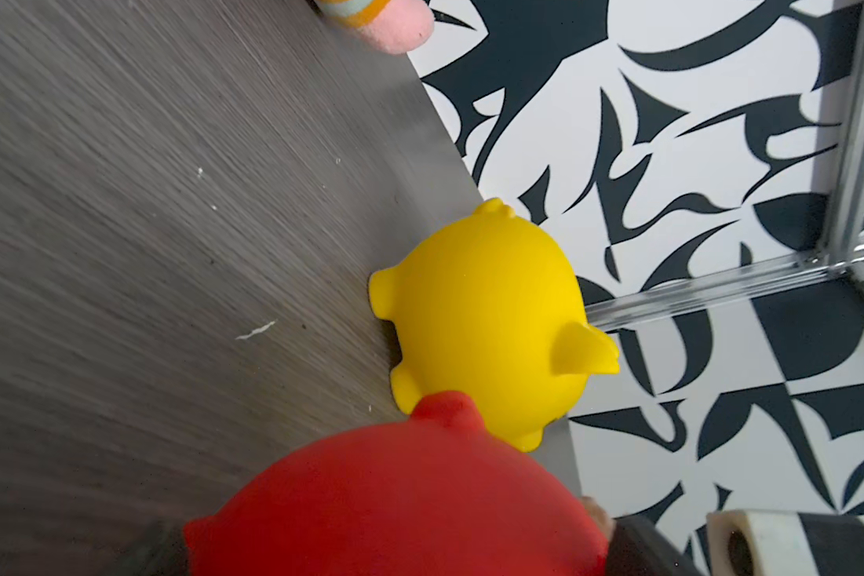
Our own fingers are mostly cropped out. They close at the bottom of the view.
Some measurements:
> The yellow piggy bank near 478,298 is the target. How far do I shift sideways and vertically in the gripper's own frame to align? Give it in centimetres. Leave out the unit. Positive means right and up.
(4, -4)
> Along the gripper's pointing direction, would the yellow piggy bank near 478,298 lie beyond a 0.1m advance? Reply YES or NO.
YES.
